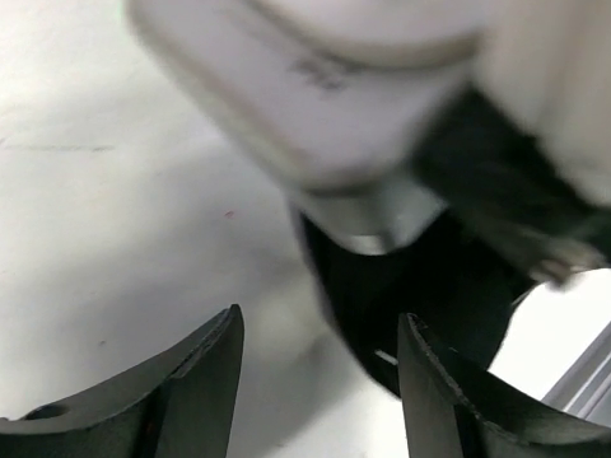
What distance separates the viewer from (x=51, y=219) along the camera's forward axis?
0.141 m

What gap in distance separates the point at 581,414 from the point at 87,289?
277 mm

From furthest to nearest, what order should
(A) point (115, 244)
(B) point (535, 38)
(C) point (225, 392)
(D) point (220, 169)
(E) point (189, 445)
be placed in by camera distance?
1. (D) point (220, 169)
2. (A) point (115, 244)
3. (C) point (225, 392)
4. (E) point (189, 445)
5. (B) point (535, 38)

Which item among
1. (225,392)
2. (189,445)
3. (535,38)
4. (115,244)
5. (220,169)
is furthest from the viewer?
(220,169)

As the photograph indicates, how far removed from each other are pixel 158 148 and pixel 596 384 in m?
0.283

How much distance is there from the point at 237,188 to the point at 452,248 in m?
0.078

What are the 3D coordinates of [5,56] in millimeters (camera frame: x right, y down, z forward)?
(-79, -45, 139)

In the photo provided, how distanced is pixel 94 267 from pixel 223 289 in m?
0.040

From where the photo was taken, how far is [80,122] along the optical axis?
5.80 inches

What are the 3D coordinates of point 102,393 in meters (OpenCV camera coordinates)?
(-0.034, 0.028, 0.085)

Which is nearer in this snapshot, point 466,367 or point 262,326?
point 466,367

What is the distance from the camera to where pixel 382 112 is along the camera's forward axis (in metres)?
0.045

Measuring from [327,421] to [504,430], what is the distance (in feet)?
0.429

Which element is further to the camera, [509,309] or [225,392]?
[509,309]

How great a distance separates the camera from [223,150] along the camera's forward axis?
170 mm

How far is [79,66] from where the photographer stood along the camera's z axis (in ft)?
0.488

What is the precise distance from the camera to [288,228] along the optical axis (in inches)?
7.13

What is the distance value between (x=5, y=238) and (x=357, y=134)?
0.122 meters

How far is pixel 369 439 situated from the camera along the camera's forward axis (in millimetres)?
192

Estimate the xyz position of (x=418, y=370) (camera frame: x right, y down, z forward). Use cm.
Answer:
(2.5, 3.1, 10.6)

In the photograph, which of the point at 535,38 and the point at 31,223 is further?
the point at 31,223

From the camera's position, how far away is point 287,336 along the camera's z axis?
6.95 inches

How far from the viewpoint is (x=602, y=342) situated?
0.299m
